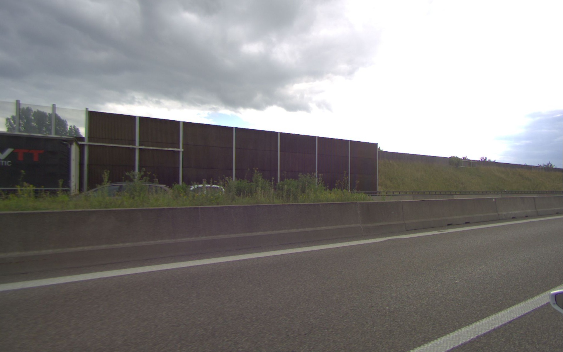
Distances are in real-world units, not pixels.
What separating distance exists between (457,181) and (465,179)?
544cm

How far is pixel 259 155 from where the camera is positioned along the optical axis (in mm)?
29630

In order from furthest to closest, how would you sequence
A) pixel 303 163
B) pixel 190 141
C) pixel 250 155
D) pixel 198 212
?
pixel 303 163
pixel 250 155
pixel 190 141
pixel 198 212

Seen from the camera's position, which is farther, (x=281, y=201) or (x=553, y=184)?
(x=553, y=184)

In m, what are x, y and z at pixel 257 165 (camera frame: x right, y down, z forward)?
(-2.68, -1.30, 29.53)

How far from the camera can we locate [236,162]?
28.4 meters

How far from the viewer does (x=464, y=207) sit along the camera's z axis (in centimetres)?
1107

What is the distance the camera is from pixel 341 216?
785 cm

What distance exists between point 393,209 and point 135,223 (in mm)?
7088

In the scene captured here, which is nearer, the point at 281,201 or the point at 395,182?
the point at 281,201

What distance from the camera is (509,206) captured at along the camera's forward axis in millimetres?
12948

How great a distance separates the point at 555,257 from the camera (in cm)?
599

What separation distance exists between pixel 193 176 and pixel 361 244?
21.9 meters

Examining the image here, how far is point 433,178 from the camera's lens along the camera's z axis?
181ft

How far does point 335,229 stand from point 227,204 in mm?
2909

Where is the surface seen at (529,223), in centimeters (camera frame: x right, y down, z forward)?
(898, 161, 1054)

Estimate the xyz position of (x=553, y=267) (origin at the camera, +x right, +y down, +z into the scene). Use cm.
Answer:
(491, 157, 526)

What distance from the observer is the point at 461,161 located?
6926cm

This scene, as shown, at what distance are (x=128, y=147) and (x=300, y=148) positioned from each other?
16918 mm

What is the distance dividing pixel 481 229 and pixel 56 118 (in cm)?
2703

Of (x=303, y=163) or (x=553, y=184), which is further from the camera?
(x=553, y=184)

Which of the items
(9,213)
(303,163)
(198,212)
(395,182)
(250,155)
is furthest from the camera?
(395,182)

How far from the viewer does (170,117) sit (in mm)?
25250
